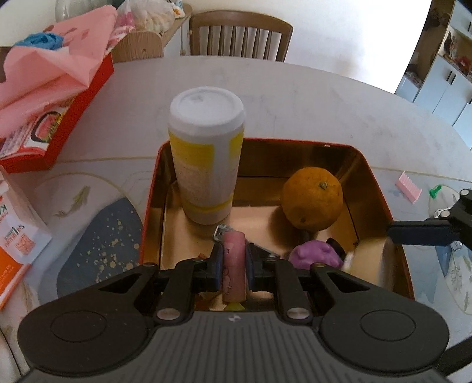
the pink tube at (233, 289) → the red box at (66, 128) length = 307 mm
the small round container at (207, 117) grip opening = 41 mm
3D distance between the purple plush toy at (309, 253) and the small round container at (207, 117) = 102 mm
